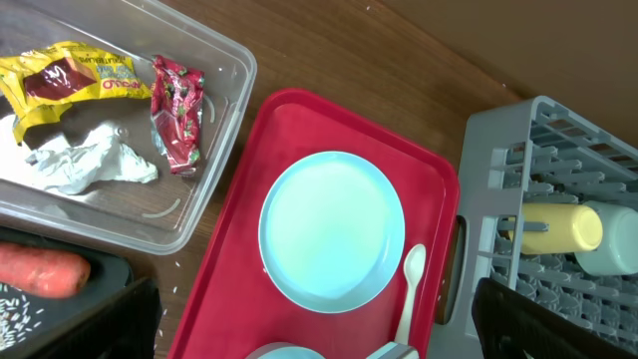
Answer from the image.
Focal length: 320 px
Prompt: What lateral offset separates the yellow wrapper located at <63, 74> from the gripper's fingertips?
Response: Left by 8.4 inches

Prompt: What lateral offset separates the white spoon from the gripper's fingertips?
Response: Right by 5.0 inches

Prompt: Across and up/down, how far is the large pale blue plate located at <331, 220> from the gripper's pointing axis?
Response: Right by 0.6 inches, then down by 5.7 inches

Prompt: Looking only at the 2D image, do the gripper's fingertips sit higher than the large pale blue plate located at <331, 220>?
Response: No

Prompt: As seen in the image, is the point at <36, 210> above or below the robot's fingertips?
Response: Above

